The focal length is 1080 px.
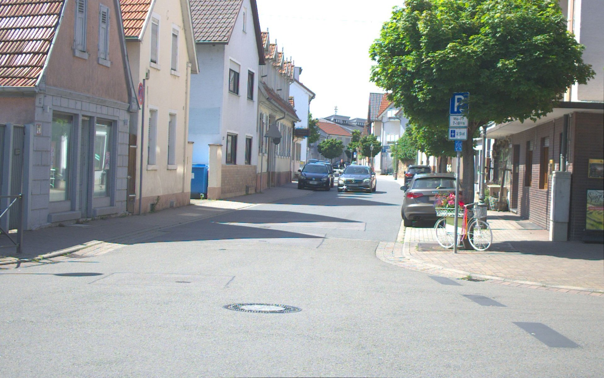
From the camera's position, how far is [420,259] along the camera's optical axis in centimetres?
1955

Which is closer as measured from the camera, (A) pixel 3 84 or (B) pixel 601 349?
(B) pixel 601 349

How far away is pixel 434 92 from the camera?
66.7ft

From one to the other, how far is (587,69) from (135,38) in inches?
447

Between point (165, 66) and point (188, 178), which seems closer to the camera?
point (165, 66)

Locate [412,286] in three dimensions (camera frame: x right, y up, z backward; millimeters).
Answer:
(1507, -1351, -14449)

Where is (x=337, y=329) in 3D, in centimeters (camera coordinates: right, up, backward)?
(33, -128, -962)

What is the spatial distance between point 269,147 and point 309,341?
42832mm

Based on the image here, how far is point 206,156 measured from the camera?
134 ft

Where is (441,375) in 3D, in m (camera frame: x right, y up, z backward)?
(1.01, -1.34, -7.65)

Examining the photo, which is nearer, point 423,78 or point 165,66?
point 423,78

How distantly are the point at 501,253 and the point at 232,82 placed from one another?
21651 mm

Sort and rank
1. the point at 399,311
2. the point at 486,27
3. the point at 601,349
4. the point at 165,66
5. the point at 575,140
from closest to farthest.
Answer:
the point at 601,349 → the point at 399,311 → the point at 486,27 → the point at 575,140 → the point at 165,66

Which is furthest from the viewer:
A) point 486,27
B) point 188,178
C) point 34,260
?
point 188,178

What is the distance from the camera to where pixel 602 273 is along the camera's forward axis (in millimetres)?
17541

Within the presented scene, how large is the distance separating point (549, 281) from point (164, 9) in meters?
16.4

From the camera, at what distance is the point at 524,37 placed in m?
19.6

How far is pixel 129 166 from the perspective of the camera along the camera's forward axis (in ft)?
88.0

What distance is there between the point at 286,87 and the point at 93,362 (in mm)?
54107

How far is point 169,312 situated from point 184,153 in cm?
2275

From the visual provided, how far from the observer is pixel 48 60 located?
21.1 meters

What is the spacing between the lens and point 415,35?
20.6 metres

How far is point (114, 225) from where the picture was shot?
23.9m
